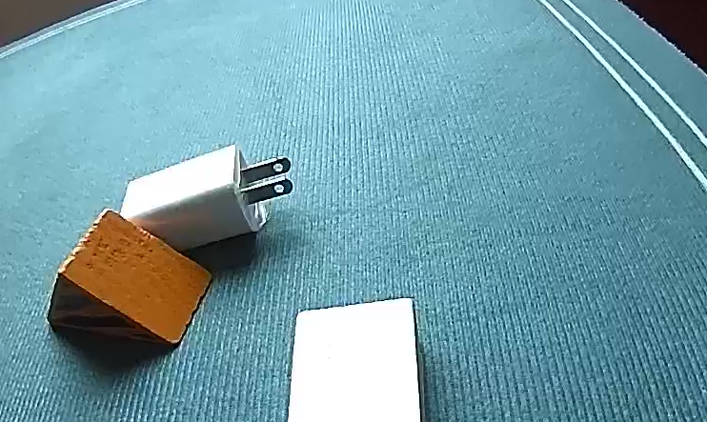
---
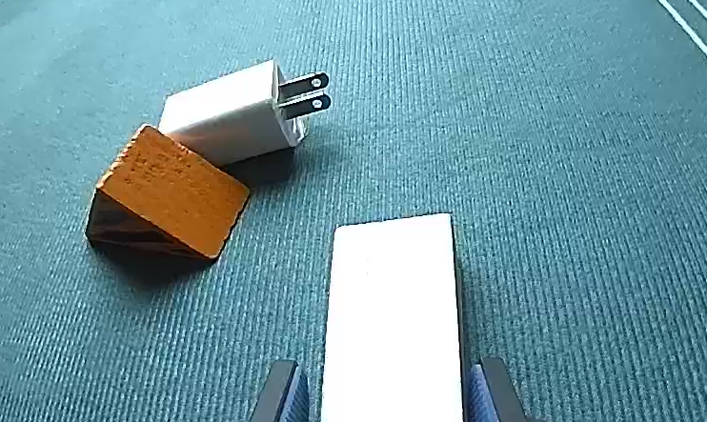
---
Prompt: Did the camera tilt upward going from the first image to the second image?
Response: no

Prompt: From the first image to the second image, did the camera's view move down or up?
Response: down

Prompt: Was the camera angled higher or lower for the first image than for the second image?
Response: higher

